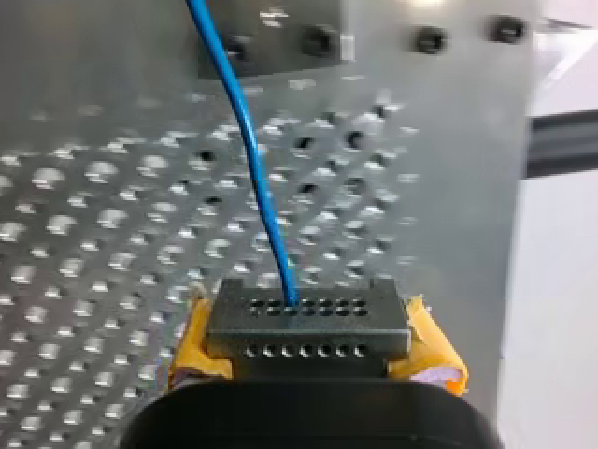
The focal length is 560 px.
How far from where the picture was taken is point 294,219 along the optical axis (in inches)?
9.40

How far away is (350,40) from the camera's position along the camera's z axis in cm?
20.9

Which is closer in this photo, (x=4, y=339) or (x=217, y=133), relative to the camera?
(x=217, y=133)

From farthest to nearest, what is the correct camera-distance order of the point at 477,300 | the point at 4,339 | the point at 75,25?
the point at 477,300 → the point at 4,339 → the point at 75,25

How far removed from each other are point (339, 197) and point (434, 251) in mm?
53

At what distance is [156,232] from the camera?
0.234m

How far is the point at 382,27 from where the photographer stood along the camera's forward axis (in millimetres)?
209

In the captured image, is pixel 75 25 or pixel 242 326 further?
pixel 75 25

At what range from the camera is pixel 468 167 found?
238mm

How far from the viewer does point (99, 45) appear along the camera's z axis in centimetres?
20.1

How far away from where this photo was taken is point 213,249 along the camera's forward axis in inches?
9.48

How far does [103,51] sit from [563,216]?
0.232m

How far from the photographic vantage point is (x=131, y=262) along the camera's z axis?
0.238 meters

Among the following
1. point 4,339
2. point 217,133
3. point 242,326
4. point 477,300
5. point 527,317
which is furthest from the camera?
point 527,317

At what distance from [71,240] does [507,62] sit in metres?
0.187

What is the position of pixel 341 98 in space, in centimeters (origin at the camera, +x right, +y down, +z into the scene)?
(1.6, -4.9, 21.9)

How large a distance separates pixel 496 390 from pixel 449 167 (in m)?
0.131

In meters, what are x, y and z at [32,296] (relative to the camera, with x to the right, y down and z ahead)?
(-0.113, 0.031, 0.239)

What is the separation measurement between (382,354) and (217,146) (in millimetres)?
132

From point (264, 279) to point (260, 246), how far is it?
17 mm

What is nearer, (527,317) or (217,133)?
(217,133)

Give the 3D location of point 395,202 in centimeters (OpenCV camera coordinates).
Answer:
(4.1, -0.9, 24.1)

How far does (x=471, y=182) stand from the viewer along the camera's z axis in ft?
0.791
